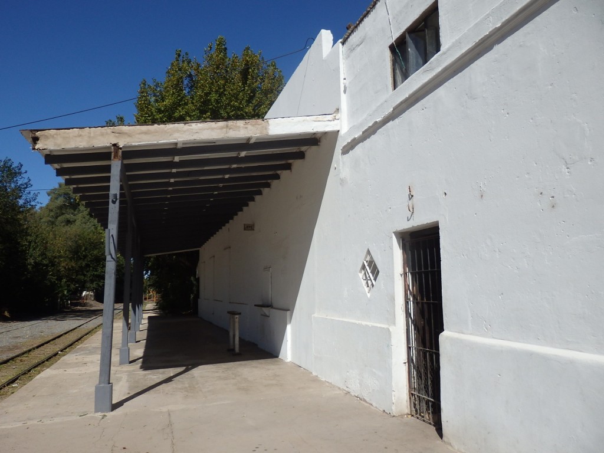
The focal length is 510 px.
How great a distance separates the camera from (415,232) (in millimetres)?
5871

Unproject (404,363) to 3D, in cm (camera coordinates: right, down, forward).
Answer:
(119, 159, 593)

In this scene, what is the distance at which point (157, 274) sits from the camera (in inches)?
1204

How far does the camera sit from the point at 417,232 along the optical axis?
5.84 metres

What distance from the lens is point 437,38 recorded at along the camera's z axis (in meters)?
5.54

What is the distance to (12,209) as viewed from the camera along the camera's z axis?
27375 mm

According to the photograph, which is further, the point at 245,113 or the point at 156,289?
the point at 156,289

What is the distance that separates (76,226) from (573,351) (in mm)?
54166

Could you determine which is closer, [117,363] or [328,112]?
[328,112]

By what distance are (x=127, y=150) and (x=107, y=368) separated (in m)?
3.13

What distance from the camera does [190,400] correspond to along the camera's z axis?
706 centimetres

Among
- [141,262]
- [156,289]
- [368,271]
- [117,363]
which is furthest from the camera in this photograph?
[156,289]

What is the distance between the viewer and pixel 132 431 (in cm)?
568

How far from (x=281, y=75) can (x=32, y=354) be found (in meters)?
21.5

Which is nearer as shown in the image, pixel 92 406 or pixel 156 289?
pixel 92 406

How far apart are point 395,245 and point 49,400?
548 centimetres

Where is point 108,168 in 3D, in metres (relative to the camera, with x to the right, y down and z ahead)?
(-3.07, -0.91, 8.09)

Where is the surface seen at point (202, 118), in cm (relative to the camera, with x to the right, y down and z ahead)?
(-510, -553, 2616)

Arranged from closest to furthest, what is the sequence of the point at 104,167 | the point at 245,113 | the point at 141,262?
the point at 104,167 → the point at 141,262 → the point at 245,113

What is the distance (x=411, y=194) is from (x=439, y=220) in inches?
25.6

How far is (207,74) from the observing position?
27.1m

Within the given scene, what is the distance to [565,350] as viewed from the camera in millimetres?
3533

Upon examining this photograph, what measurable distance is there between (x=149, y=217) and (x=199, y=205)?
150 centimetres
